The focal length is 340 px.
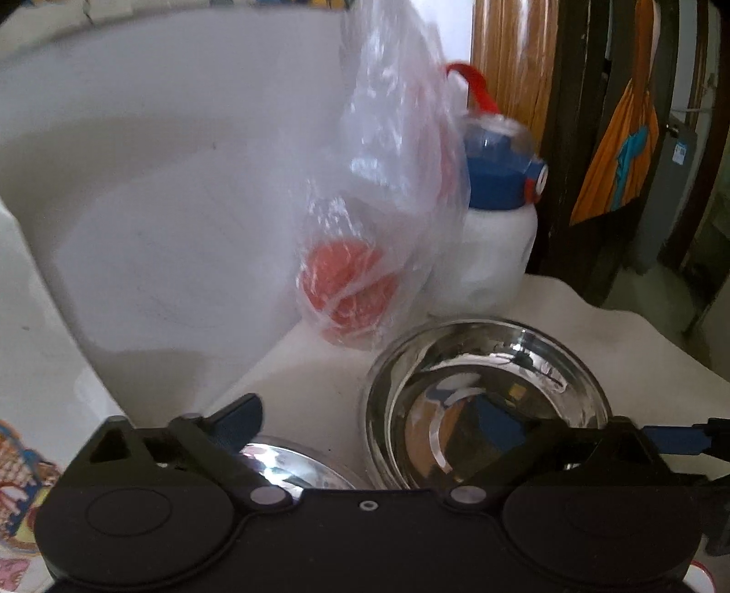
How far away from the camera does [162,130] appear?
132 millimetres

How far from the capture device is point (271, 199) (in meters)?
0.214

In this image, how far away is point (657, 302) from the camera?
1.272 meters

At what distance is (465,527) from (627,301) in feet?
5.668

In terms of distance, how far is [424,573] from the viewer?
0.121 ft

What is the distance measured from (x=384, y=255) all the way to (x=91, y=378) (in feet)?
0.606

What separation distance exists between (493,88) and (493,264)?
0.553 ft

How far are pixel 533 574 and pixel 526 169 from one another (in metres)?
0.219

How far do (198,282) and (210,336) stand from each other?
0.133 ft

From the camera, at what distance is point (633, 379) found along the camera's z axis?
0.214 m

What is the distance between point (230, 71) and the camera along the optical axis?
0.483 feet

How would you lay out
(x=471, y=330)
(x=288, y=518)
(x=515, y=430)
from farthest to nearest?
1. (x=471, y=330)
2. (x=515, y=430)
3. (x=288, y=518)

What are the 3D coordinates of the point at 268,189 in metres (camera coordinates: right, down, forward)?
(-0.063, -0.070, 0.209)

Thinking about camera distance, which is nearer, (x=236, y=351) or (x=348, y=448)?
(x=348, y=448)

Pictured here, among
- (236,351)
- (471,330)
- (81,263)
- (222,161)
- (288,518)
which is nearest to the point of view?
(288,518)

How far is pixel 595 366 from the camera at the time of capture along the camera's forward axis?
22.8cm

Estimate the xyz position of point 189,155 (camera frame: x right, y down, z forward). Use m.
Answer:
(-0.092, -0.075, 0.152)

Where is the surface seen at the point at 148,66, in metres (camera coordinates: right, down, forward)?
(-0.100, -0.109, 0.107)

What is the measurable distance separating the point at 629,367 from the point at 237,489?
0.302m

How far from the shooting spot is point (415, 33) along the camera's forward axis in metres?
0.149

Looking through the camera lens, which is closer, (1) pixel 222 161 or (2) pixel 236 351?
(1) pixel 222 161

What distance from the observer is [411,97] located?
15.6 cm

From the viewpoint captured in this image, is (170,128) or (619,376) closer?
(170,128)
